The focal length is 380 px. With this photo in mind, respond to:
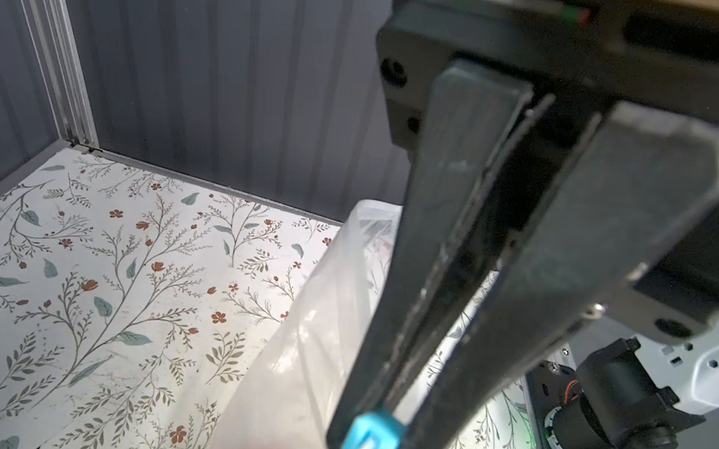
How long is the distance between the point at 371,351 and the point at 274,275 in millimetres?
440

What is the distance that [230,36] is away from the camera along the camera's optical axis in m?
0.526

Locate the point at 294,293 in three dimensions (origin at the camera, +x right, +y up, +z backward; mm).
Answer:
(-86, -86, -487)

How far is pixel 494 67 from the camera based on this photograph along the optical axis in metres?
0.080

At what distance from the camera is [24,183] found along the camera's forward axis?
19.57 inches

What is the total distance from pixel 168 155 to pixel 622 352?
67.5cm

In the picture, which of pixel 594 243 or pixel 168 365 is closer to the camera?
pixel 594 243

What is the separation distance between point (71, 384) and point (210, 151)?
391 mm

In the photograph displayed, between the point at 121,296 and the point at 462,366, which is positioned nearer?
the point at 462,366

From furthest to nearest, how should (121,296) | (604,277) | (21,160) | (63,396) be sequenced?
(21,160)
(121,296)
(63,396)
(604,277)

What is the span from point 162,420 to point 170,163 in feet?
1.458

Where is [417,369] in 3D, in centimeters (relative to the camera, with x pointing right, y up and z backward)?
(1.3, -3.2, -8.7)

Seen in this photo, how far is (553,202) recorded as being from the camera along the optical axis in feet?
0.223

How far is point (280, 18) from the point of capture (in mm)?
508

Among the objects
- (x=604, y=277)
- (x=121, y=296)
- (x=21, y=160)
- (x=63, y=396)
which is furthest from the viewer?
(x=21, y=160)

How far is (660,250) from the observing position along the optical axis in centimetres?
6.4

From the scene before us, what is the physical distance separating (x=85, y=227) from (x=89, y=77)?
25.0 centimetres

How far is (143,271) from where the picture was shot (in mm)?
449

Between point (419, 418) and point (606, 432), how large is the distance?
386mm

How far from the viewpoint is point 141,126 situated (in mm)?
622

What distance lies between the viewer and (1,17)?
1.564ft

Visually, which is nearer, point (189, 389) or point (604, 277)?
point (604, 277)

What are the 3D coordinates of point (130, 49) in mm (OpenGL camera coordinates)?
(-331, 233, -552)
